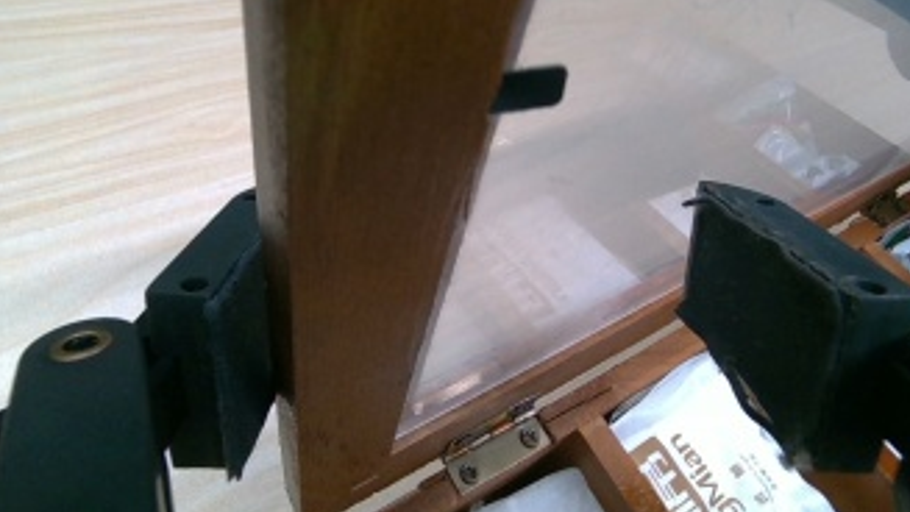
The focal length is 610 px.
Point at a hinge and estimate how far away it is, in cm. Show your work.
Location: (510, 438)
Edges: (449, 474), (538, 422)
Apparent span = sqrt((538 - 449)**2 + (474 - 422)**2) = 103 px
True span ~ 2.3 cm
Depth = focal length * true span / apparent span = 610 * 2.3 / 103 = 13.6 cm
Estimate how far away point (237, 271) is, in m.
0.071
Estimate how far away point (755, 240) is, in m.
0.075
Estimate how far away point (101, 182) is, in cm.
21.0
